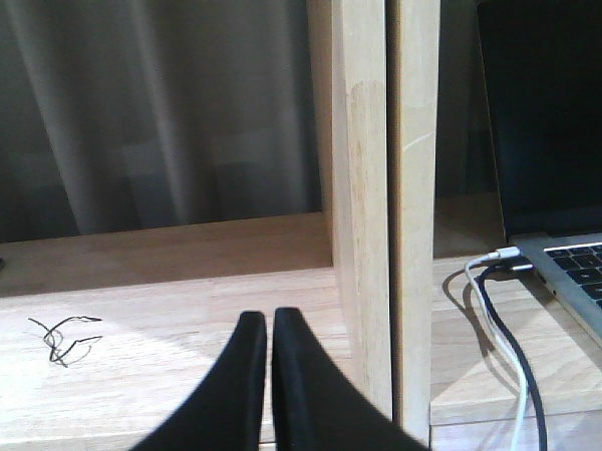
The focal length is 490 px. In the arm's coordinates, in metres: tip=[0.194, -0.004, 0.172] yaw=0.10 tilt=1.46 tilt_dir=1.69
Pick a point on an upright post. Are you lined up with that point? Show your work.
Upright post: pixel (381, 201)
Going straight down, the gripper lands: below the picture
Gap right in the picture ≈ 0.054 m
Gap up in the picture ≈ 0.125 m
Picture right, in the arm's axes = (cos(yaw), sin(yaw)) = (cos(0.10), sin(0.10)) = (0.995, 0.100)
Picture up, in the arm's axes = (-sin(yaw), cos(yaw)) = (-0.100, 0.995)
Move = gap right * picture right + gap up * picture up = 0.054 * (0.995, 0.100) + 0.125 * (-0.100, 0.995) = (0.041, 0.130) m
New position = tip + move = (0.194, -0.004) + (0.041, 0.130) = (0.235, 0.126) m
Length of the move = sqrt(0.041^2 + 0.130^2) = 0.136 m
Lined up (within 0.02 m)? 0.136 >= 0.02, so no
